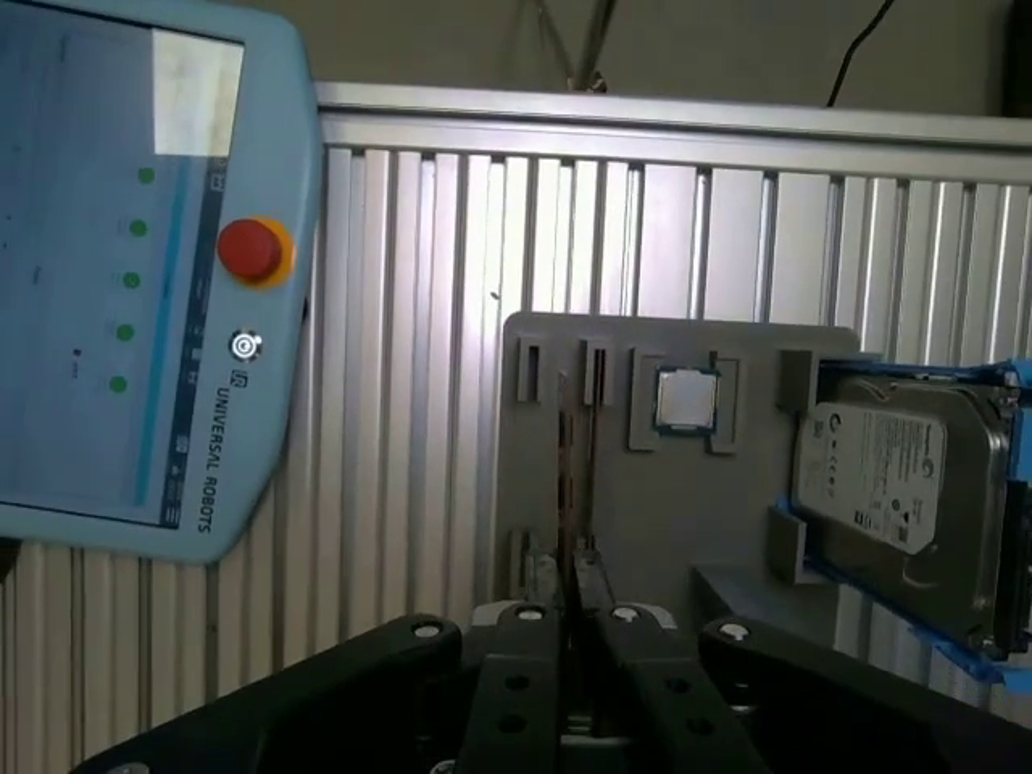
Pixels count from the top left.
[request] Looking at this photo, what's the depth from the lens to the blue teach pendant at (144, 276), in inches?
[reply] 13.2 in
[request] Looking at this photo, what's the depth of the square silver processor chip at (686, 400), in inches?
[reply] 14.1 in
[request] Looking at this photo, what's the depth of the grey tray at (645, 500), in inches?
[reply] 14.6 in
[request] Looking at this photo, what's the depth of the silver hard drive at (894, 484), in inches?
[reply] 11.1 in
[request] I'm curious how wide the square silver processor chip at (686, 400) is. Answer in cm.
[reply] 3.3 cm
